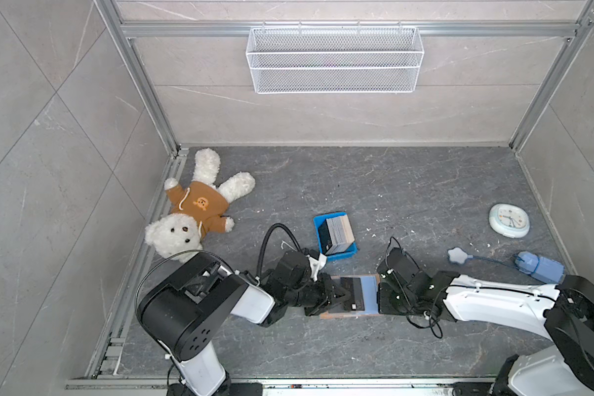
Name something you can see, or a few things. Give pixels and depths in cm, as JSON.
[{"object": "white teddy bear brown shirt", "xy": [198, 206], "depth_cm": 97.4}]
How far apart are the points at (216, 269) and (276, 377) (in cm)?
39.3
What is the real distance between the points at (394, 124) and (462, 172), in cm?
27.0
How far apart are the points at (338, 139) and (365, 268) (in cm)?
48.2
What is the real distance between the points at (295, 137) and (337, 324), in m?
0.64
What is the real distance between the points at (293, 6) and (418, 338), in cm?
85.9
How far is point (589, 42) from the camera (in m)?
0.94
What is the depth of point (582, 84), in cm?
96.4
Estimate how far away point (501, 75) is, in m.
1.06
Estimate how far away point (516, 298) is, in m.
0.52
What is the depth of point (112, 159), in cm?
94.0
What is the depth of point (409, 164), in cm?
118.1
